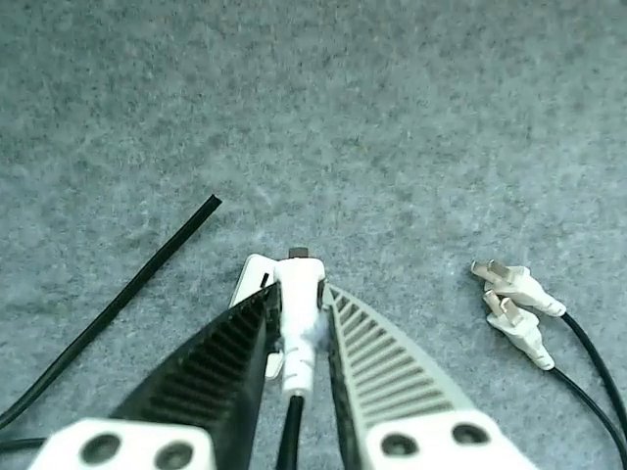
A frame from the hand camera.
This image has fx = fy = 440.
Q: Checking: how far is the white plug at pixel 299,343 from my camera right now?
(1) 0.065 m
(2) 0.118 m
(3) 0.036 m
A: (2)
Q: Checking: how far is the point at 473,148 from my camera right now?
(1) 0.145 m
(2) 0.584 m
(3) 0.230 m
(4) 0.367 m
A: (3)
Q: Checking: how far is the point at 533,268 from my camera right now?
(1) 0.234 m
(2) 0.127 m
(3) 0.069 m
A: (1)
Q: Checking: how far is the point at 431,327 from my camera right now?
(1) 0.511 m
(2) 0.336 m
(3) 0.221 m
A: (3)
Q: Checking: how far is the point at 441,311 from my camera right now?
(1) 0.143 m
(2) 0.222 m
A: (2)
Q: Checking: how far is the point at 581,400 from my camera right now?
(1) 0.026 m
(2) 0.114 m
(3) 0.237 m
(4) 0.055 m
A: (3)
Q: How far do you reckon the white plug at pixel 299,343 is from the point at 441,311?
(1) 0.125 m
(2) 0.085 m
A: (1)
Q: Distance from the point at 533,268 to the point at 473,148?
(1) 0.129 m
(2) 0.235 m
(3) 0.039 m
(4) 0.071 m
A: (4)
